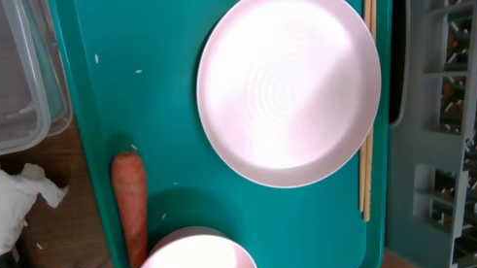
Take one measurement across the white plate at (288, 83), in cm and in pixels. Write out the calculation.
Actual size ≈ 18.6 cm
Edge pixels: (197, 93), (379, 93)
Apparent size = 379 - 197 = 182 px
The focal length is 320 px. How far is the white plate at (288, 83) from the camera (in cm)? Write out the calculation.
Distance = focal length * actual size / apparent size = 320 * 18.6 / 182 = 32.7 cm
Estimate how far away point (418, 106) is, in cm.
30.3
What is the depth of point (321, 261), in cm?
38.3
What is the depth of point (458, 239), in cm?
29.5
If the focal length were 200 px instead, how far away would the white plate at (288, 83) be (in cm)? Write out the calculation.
Distance = focal length * actual size / apparent size = 200 * 18.6 / 182 = 20.4 cm
